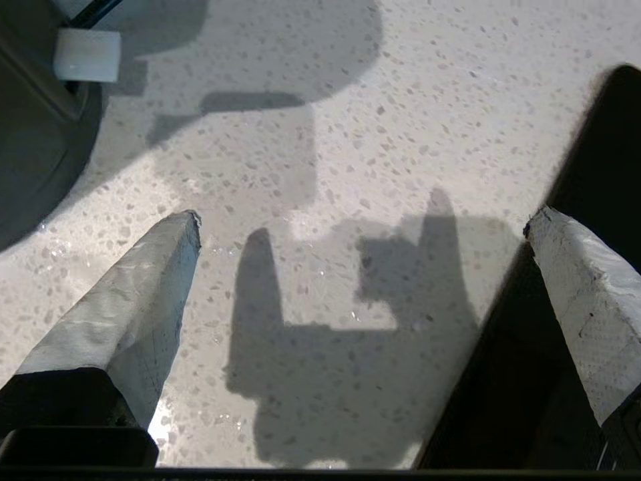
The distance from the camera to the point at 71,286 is 6.8 inches.
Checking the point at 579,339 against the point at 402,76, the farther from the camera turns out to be the point at 402,76.
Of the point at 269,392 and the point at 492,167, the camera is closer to the point at 269,392.
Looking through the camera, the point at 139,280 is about 3.8 inches away.
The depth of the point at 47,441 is 2.5 inches.
